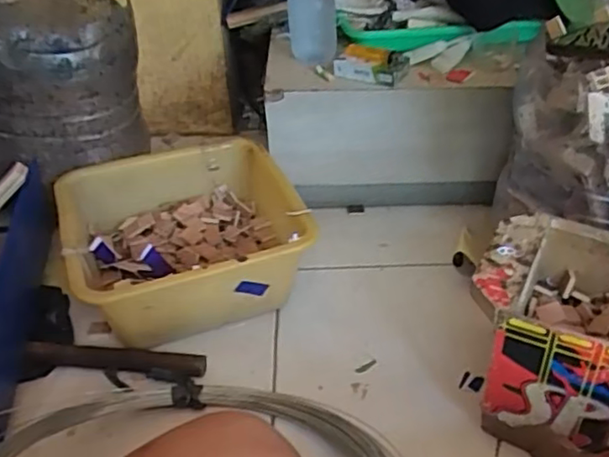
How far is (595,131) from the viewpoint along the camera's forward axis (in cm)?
61.6

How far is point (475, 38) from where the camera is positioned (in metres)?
0.889

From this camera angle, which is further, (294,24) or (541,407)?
(294,24)

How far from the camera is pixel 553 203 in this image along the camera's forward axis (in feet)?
2.499

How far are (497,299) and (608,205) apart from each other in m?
0.225

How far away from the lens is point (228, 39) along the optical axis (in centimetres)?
109.3

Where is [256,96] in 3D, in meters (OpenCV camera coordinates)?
(-0.089, -0.248, 1.186)

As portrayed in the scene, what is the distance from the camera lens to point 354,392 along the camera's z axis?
0.686 metres

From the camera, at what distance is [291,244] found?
2.287 feet

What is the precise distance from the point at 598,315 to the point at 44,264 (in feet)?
2.312

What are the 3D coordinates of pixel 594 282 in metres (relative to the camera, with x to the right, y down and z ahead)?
(0.302, 0.056, 0.637)

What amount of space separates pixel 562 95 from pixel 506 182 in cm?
13.4

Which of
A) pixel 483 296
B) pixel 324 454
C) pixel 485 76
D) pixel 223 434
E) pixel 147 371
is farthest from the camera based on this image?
pixel 485 76

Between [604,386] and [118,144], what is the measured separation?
0.663m

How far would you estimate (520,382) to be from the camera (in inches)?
21.90

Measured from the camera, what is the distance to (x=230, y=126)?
1.149 meters

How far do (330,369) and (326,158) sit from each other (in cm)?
32.6

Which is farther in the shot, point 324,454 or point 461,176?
point 461,176

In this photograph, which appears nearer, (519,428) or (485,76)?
(519,428)

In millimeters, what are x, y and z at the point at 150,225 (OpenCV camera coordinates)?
(-203, -4, 843)

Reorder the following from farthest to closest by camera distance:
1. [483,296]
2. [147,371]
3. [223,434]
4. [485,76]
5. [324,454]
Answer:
[485,76]
[147,371]
[324,454]
[483,296]
[223,434]

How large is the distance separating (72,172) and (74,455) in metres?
0.358

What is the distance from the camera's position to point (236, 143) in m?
0.870
